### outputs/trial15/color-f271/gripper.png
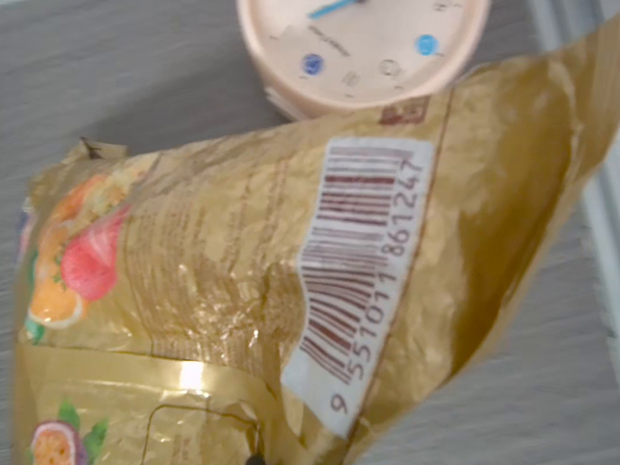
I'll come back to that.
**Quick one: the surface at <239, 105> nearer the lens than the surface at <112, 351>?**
No

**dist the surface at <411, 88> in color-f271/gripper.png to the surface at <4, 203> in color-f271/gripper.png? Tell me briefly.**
The distance is about 256 millimetres.

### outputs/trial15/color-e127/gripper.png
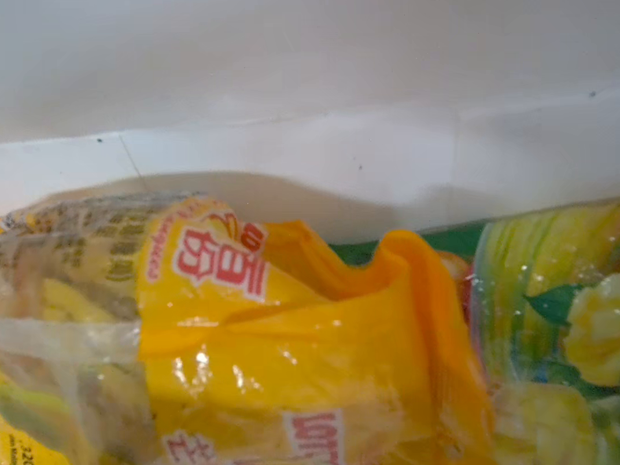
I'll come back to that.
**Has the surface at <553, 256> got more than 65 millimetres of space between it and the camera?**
Yes

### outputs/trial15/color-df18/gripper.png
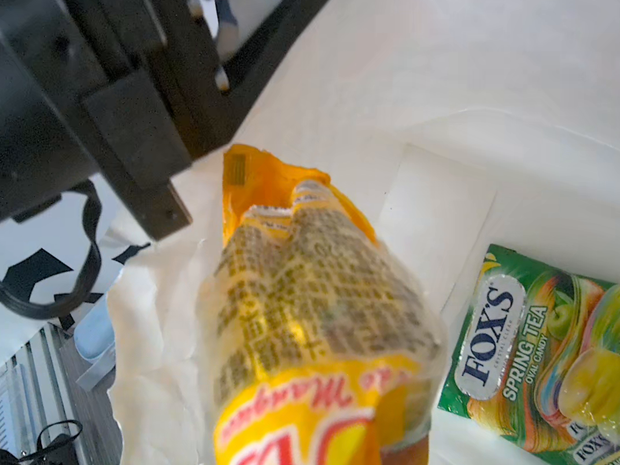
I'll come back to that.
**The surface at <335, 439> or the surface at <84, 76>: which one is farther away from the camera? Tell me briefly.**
The surface at <84, 76> is farther.

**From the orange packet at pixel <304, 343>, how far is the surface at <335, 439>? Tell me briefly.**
It's about 16 millimetres.

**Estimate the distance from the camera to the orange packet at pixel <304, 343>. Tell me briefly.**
It's about 70 millimetres away.

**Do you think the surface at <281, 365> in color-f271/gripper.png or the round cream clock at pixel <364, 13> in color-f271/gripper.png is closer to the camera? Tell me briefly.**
The surface at <281, 365> in color-f271/gripper.png.

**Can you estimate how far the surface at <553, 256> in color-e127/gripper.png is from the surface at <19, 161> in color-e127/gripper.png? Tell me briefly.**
Just about 161 millimetres.

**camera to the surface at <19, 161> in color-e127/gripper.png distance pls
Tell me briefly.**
Looks like 112 millimetres.

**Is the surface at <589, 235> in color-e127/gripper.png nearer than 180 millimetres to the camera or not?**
Yes

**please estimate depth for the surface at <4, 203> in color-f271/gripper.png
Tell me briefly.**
Maybe 248 millimetres.

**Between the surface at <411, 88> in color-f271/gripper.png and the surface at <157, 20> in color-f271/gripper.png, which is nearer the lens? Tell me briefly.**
The surface at <411, 88> in color-f271/gripper.png is nearer the lens.

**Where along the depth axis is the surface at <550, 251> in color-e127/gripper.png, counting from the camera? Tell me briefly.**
I'd estimate 121 millimetres.

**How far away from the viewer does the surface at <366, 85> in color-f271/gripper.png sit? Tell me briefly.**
Roughly 207 millimetres.

